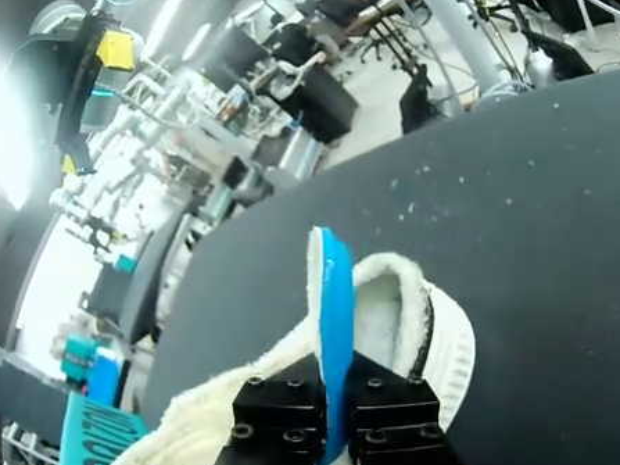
How much distance separates the camera from the point at <305, 100>, in m?
Answer: 2.01
The point at <273, 296> is how far from the camera, in m?
Answer: 0.29
From this vantage point, how far off is the point at <226, 128>, in m?
Answer: 2.04
